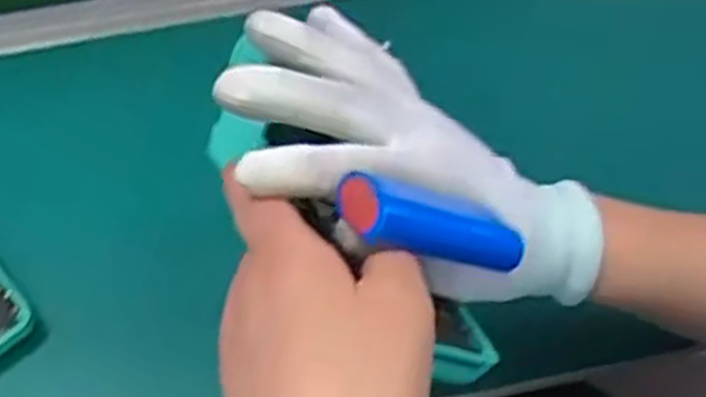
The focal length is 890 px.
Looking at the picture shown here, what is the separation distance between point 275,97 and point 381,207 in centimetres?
6.8

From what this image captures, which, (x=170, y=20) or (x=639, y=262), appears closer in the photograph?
(x=639, y=262)

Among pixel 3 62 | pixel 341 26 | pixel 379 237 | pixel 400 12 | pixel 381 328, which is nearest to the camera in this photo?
pixel 381 328

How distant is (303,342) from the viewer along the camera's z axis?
27.4cm

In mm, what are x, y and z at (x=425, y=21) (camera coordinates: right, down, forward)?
(53, -130, 669)

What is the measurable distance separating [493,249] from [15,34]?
415 mm

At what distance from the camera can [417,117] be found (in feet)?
1.220

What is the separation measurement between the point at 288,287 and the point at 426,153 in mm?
105

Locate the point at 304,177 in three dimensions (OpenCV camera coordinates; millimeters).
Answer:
(-18, -7, 326)

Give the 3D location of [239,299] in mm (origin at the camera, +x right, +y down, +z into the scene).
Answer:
(-40, 35, 308)

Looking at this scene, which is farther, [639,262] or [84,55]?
[84,55]

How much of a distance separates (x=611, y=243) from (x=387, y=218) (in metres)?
0.131

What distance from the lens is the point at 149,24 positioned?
62.0cm

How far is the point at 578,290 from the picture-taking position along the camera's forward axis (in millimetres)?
400

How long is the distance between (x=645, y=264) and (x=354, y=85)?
0.152 meters

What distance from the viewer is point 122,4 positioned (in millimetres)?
620

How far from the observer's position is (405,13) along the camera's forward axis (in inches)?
26.25

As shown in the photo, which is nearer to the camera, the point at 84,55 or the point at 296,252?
the point at 296,252

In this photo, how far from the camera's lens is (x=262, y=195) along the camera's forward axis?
0.327 meters

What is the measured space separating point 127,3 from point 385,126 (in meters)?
0.330

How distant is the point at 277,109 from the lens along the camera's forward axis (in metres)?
0.344

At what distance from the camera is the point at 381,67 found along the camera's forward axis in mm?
384

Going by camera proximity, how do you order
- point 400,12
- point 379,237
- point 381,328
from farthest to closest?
point 400,12 > point 379,237 > point 381,328
